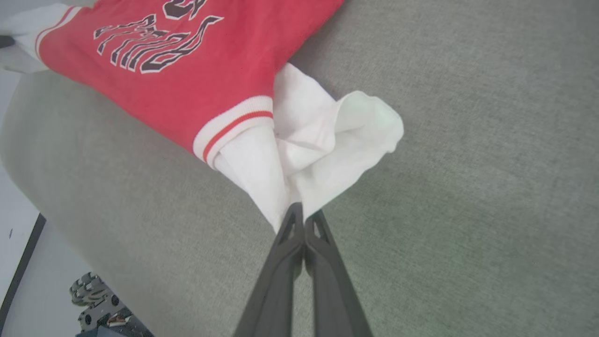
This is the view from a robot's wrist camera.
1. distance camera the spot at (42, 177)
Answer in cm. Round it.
Approximately 34 centimeters
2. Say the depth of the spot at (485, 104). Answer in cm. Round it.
Approximately 16 centimeters
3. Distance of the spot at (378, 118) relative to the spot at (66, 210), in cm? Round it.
Approximately 42 centimeters
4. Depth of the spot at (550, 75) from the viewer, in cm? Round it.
Approximately 15 centimeters
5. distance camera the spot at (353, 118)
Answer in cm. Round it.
Approximately 13 centimeters
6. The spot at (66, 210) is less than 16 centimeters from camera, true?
Nope
